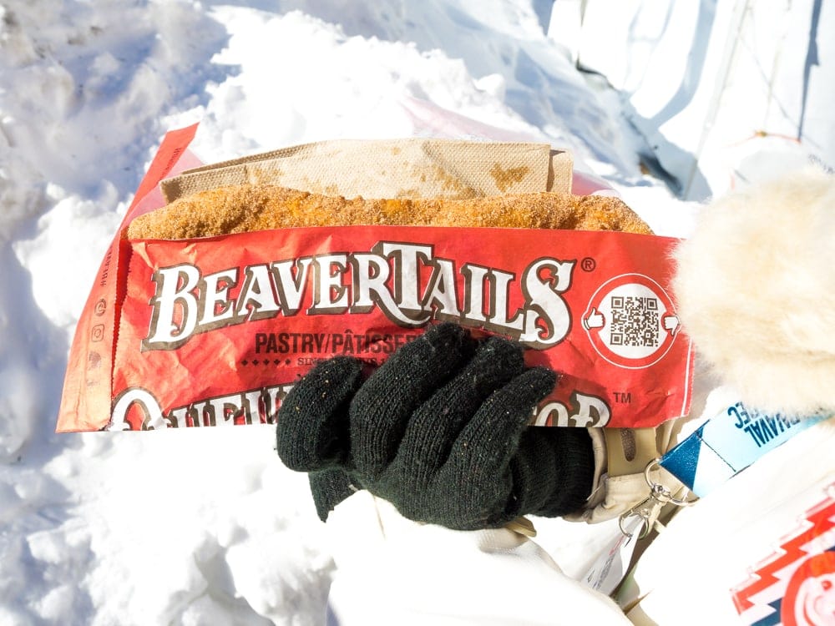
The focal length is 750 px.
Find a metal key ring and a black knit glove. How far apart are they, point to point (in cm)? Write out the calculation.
Metal key ring: at (662, 489), depth ~ 36.7 cm
Black knit glove: at (437, 434), depth ~ 34.3 cm
Difference in the image plane ~ 11.5 cm
Depth difference = 36.7 - 34.3 = 2.4 cm
Total distance = sqrt(difference in the image plane**2 + depth difference**2) = sqrt(11.5**2 + 2.4**2) = 11.7 cm
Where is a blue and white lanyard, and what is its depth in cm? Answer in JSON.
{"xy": [714, 457], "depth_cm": 32.1}
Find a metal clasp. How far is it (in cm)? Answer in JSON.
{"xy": [650, 505], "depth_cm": 37.9}
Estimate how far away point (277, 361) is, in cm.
37.5
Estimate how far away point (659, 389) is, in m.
0.384
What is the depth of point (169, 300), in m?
0.376
